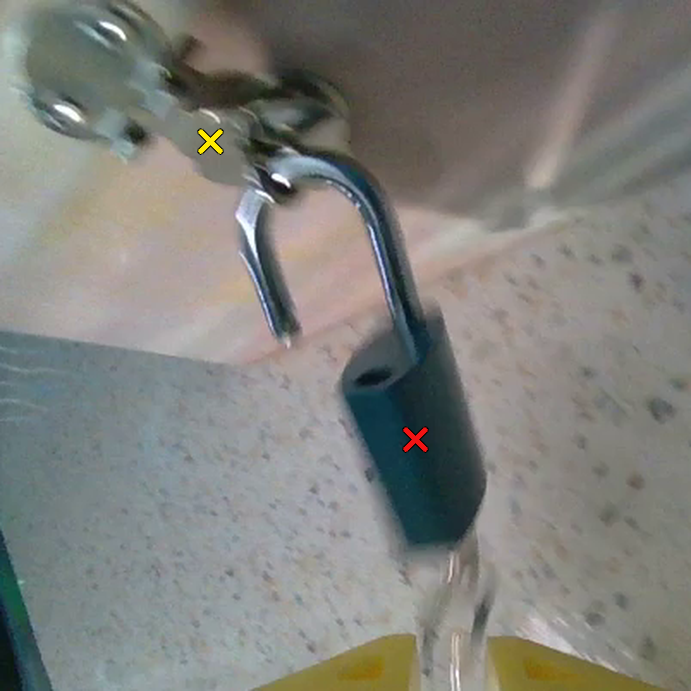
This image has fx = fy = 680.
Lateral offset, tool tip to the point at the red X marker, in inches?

left by 0.2

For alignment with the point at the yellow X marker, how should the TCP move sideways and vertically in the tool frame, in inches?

left by 1.1 / up by 2.6

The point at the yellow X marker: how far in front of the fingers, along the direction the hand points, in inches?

0.6

